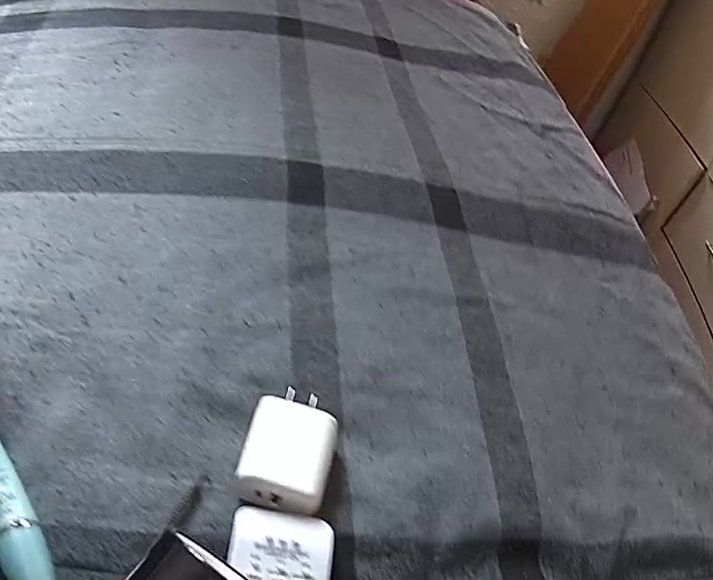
**Question:** Between the point at (x=500, y=43) and the point at (x=546, y=561), what's the distance?
A. 398 millimeters B. 690 millimeters C. 132 millimeters D. 229 millimeters
**Answer:** B

**Question:** Between the point at (x=236, y=502) and the point at (x=322, y=527), what's the distance?
A. 65 millimeters B. 45 millimeters C. 94 millimeters
**Answer:** B

**Question:** Between the point at (x=354, y=334) and the point at (x=49, y=310), what's the distance?
A. 312 millimeters B. 185 millimeters C. 110 millimeters D. 65 millimeters
**Answer:** B

**Question:** The point at (x=295, y=500) — depth?
A. 262 millimeters B. 176 millimeters
**Answer:** A

**Question:** Is the gap between the camera and the point at (x=236, y=502) smaller than 560 millimeters?
A. No B. Yes
**Answer:** B

**Question:** What distance is the point at (x=546, y=561) from the camera at?
A. 38 millimeters B. 292 millimeters C. 75 millimeters D. 149 millimeters
**Answer:** B

**Question:** How far does the point at (x=354, y=334) lie from the point of view of this shot?
A. 71 millimeters B. 208 millimeters C. 121 millimeters D. 357 millimeters
**Answer:** D

